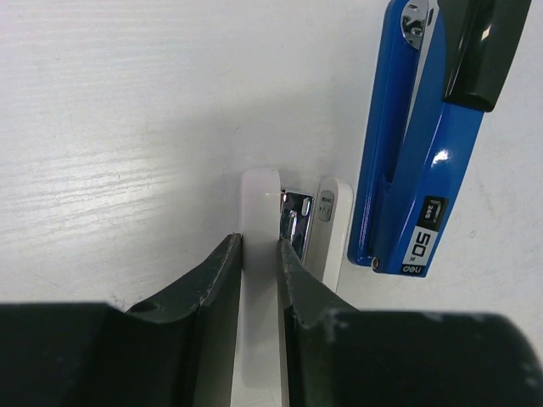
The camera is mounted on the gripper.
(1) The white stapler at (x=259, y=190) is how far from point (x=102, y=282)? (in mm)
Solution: ~89mm
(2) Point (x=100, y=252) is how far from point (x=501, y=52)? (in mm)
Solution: ~191mm
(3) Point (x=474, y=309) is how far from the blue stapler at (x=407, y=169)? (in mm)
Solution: ~123mm
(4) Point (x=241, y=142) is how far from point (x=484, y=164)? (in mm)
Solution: ~149mm
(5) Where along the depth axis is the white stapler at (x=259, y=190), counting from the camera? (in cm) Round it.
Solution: ~14cm
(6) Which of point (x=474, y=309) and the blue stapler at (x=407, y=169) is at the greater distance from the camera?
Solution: Point (x=474, y=309)
